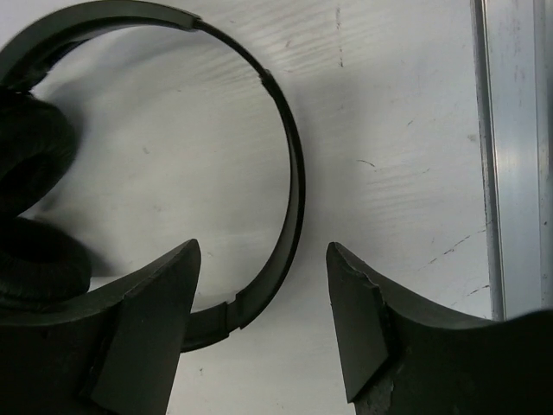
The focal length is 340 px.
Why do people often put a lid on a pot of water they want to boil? The lid keeps heat in, so the water boils sooner.
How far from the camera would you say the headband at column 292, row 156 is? ~16.4 centimetres.
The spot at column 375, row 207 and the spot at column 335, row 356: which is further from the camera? The spot at column 335, row 356.
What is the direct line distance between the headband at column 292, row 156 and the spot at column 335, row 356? ~12.7 centimetres.
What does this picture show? It shows black headphones on a light surface, seen from above a robot gripper's two dark fingers.
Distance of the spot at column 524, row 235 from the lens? ~18.0 centimetres.
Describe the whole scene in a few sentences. A pair of black over-ear headphones lies on a scuffed, whitish surface, with the ear pads at the left. Two dark gripper fingers reach in from the bottom of the view. A silvery metal strip runs along the right side.
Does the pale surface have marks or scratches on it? Yes, it has several dark scuffs and scratches.
